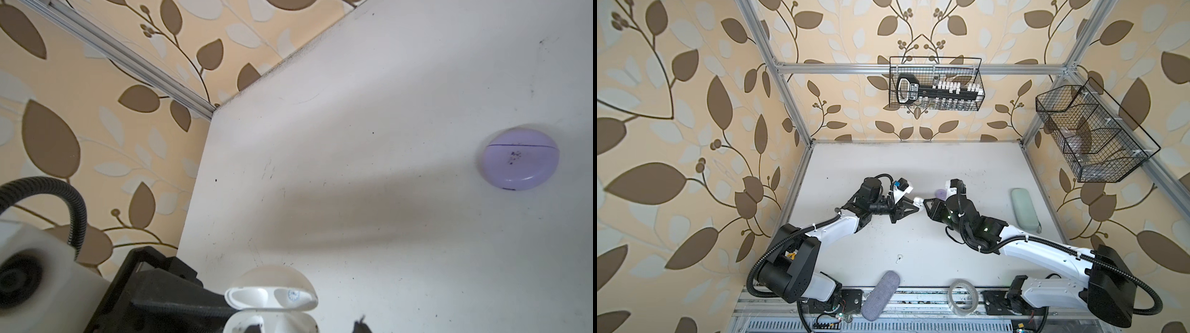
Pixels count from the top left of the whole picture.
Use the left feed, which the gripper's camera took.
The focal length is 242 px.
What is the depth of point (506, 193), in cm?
21.0
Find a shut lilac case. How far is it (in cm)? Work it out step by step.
Pixel: (518, 159)
Edge pixels: (513, 189), (524, 128)
Apparent size = sqrt((524 - 513)^2 + (189 - 128)^2) = 62 px
Actual size: about 5.0 cm
Depth = focal length * actual size / apparent size = 242 * 5.0 / 62 = 19.5 cm
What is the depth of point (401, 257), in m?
0.251
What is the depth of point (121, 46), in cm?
59.8
